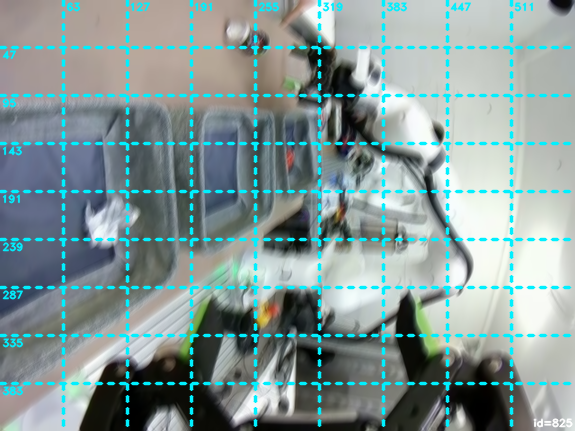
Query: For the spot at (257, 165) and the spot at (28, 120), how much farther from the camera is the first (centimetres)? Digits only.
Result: 46.4
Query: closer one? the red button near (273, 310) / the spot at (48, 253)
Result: spot at (48, 253)
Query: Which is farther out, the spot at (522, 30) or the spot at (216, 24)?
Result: spot at (522, 30)
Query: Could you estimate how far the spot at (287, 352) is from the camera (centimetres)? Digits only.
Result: 130.7
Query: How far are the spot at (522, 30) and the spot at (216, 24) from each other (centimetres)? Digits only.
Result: 328.0
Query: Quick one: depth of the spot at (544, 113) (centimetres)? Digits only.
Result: 223.6
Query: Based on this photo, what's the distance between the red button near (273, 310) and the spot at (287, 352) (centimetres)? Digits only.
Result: 27.8
